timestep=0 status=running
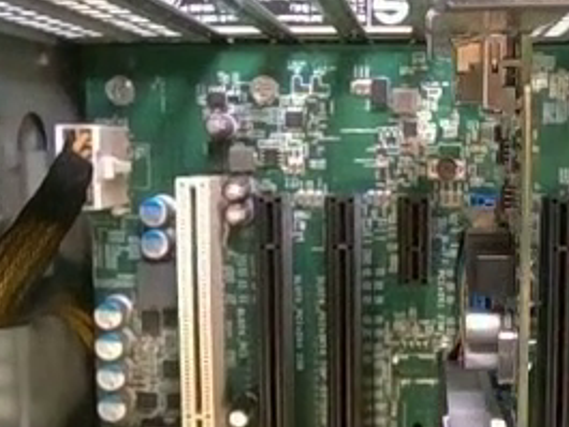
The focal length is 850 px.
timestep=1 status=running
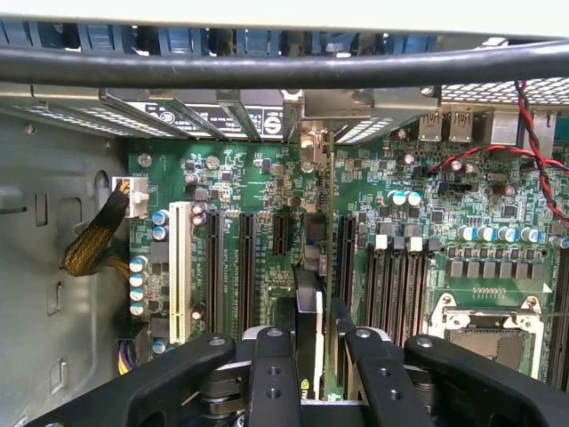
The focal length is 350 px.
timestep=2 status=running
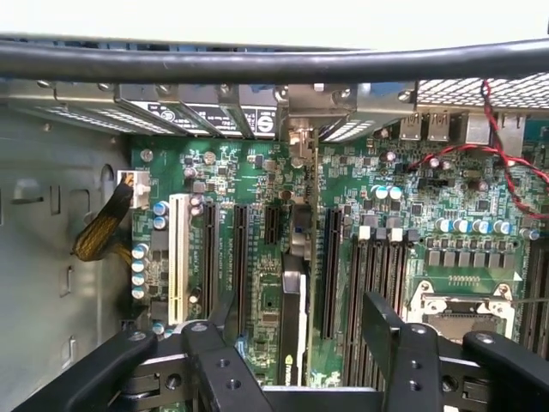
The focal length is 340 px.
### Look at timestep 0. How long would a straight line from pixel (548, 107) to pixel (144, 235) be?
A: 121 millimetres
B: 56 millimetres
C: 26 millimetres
A

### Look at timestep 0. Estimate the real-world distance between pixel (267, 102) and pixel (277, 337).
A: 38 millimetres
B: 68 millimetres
B

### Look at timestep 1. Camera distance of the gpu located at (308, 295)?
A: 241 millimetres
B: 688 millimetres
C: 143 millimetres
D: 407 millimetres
C

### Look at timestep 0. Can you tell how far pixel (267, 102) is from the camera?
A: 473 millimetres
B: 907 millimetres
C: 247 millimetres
C

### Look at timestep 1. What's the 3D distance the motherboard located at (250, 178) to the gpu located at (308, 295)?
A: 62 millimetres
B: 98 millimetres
B

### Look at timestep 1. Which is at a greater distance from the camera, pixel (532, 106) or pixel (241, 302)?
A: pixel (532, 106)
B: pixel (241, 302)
B

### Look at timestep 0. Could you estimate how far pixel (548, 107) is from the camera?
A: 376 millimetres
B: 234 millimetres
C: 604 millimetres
B

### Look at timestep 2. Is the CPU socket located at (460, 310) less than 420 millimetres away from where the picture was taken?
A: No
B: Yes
B

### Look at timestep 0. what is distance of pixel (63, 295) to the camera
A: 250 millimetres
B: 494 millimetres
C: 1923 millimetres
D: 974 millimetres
A

